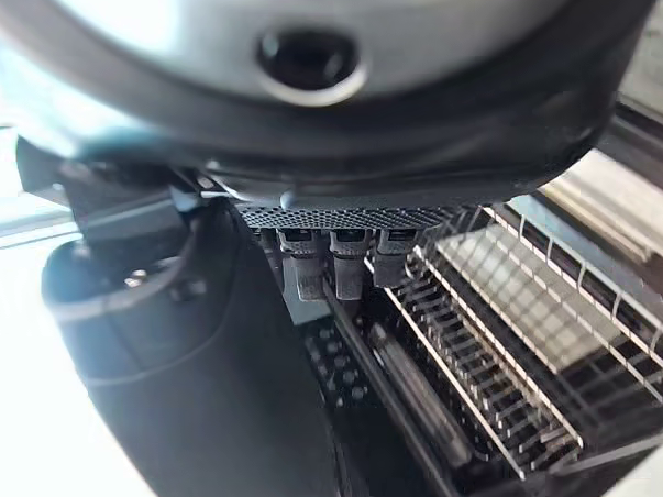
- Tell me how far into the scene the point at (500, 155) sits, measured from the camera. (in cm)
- 5.7 cm
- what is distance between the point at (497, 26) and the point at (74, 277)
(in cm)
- 6.6 cm
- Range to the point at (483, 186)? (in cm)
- 6.3 cm
